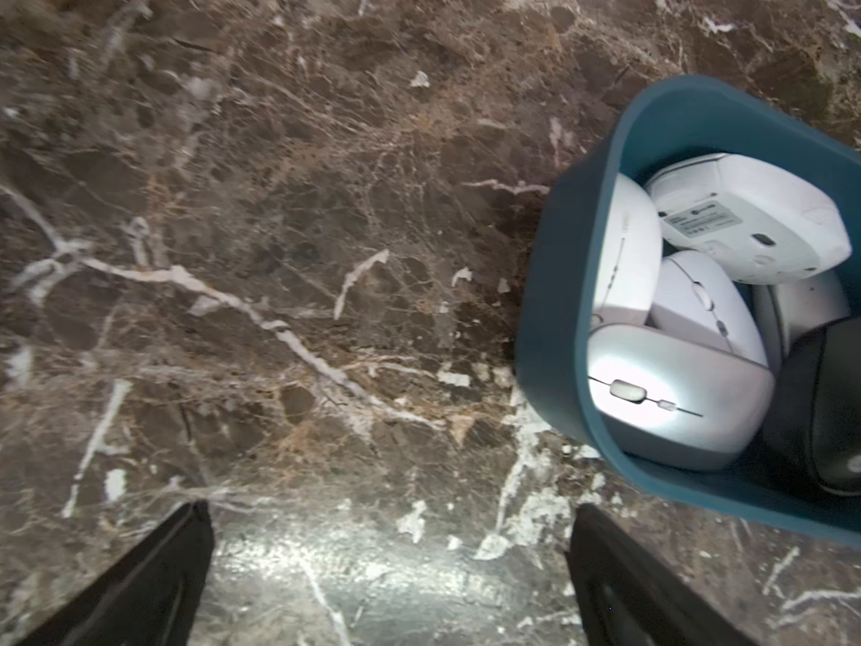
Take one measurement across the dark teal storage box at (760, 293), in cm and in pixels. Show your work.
Real size ≈ 16.7 cm
Endpoints: (708, 507), (802, 124)
Apparent size = √((802 - 708)² + (507 - 124)²) = 394 px
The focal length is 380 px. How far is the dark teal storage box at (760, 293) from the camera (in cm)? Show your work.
Distance = focal length × real size / apparent size = 380 × 16.7 / 394 = 16.1 cm
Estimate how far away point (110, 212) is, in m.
0.166
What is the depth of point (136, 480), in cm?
16.0
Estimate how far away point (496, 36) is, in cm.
21.5
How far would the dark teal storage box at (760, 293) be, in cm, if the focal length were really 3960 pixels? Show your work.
Distance = focal length × real size / apparent size = 3960 × 16.7 / 394 = 167.8 cm
